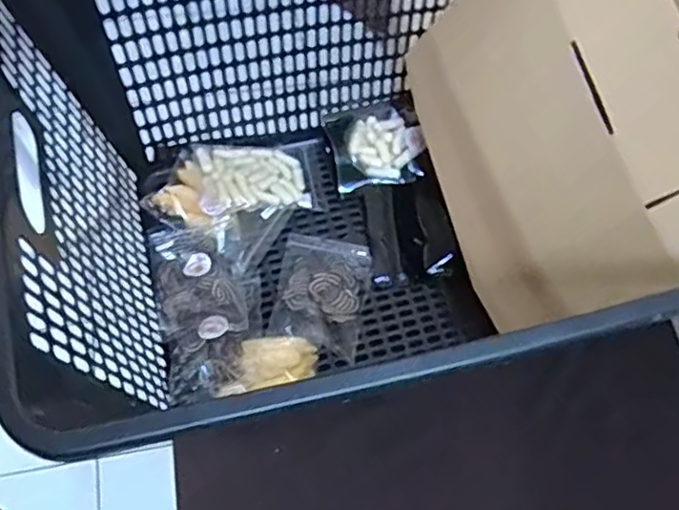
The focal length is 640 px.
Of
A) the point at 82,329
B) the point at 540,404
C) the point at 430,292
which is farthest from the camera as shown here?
the point at 430,292

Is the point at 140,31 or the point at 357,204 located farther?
the point at 357,204

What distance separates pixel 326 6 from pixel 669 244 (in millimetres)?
395

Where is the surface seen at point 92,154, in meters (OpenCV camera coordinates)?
(-0.233, -0.095, 0.609)

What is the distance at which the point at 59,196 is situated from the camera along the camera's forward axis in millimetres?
500

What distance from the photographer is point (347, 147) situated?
0.740 m

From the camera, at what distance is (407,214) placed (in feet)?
2.418

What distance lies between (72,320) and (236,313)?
213mm

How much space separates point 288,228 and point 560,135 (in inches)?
12.20

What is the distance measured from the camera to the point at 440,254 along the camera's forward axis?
0.728 metres

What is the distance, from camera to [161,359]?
0.628 metres

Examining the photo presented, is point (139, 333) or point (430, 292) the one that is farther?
point (430, 292)

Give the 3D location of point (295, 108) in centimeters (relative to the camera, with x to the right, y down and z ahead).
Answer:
(-5.1, -17.0, 74.7)

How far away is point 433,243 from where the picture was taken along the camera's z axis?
730mm

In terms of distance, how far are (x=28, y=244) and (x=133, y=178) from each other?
31.3 cm

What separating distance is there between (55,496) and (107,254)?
0.987m

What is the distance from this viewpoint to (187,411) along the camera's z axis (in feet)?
1.112

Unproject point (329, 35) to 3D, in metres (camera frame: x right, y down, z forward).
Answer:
(-0.011, -0.231, 0.680)

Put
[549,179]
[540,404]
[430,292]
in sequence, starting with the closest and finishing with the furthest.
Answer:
[549,179]
[540,404]
[430,292]

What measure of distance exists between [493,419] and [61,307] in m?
0.416

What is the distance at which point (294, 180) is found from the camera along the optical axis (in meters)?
0.742

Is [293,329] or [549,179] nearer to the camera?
[549,179]

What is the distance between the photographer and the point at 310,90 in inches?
28.68
